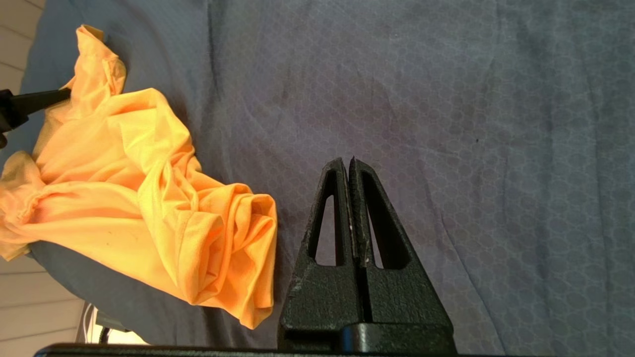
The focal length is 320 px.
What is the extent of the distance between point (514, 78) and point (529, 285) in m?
0.112

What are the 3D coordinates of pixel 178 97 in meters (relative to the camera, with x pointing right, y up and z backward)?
(-0.148, 0.084, -0.329)

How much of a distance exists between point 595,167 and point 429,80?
10.0 centimetres

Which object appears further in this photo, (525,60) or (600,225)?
(525,60)

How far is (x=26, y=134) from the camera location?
55.4cm

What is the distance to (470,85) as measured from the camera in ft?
0.625

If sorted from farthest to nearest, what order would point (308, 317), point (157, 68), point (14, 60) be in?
point (14, 60) → point (157, 68) → point (308, 317)

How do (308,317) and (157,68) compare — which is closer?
(308,317)

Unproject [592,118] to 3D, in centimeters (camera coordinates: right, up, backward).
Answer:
(13.5, 3.0, -15.7)

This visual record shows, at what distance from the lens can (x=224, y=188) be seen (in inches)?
8.87

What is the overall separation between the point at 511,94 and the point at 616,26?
5.3cm

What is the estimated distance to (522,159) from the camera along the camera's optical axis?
170mm

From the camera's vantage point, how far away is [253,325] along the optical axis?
21.2 centimetres

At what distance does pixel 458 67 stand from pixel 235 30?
208 mm

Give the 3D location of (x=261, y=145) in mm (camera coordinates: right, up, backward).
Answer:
(-49, 28, -264)

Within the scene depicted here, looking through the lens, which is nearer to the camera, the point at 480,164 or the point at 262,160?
the point at 480,164

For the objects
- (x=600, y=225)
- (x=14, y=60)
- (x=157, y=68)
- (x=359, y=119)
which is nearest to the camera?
(x=600, y=225)

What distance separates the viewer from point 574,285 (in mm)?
149

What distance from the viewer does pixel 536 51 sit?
175mm

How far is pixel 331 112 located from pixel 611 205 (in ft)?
0.551

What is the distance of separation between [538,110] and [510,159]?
2.9cm

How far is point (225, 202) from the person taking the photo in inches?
8.59

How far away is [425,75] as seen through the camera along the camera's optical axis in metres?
0.206
